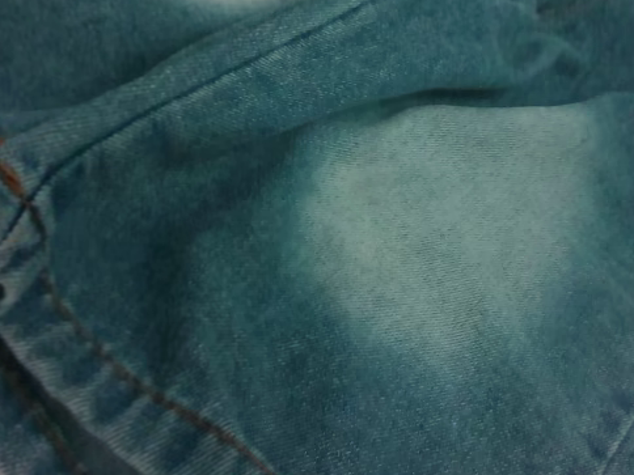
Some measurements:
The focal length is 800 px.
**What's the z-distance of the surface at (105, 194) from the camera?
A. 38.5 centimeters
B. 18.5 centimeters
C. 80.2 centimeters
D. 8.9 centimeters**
B.

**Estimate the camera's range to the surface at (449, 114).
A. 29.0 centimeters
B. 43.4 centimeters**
A.

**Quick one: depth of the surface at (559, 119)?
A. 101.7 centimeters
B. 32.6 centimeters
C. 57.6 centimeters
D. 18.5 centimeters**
B.

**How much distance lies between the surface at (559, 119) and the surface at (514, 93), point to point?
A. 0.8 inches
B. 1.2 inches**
A.

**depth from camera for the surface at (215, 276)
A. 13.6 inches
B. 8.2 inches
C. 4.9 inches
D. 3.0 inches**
B.

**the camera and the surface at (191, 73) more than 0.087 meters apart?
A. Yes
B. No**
A.

